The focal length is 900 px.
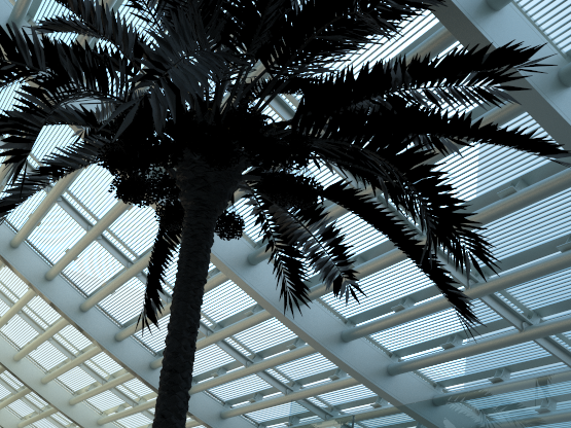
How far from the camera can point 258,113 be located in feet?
22.9

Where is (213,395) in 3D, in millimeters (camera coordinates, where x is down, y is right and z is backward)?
(3949, -1555, -19209)

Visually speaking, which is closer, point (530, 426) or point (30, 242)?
point (530, 426)

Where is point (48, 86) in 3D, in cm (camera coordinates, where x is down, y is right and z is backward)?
(-77, -144, -546)

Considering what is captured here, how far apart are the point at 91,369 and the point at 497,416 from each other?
1730cm

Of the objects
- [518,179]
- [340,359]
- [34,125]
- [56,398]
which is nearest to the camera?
[34,125]

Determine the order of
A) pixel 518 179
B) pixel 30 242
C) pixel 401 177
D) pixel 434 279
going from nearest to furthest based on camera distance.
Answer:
pixel 401 177, pixel 434 279, pixel 518 179, pixel 30 242

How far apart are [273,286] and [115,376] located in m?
9.11

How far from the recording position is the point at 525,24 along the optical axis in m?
8.49

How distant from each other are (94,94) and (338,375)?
10193 mm

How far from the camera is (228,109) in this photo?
700 cm

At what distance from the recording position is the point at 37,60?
21.8ft

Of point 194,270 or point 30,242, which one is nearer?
point 194,270

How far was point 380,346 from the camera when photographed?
46.8 feet

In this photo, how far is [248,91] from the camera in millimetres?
7994

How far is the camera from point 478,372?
542 inches

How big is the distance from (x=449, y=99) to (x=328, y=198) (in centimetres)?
123

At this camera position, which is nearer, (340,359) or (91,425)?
(340,359)

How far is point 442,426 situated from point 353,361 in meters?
8.42

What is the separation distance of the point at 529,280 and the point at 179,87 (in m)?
6.73

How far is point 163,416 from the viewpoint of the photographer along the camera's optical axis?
6198mm

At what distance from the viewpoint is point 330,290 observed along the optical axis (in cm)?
1291

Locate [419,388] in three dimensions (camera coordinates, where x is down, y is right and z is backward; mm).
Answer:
(2774, 2122, -14274)
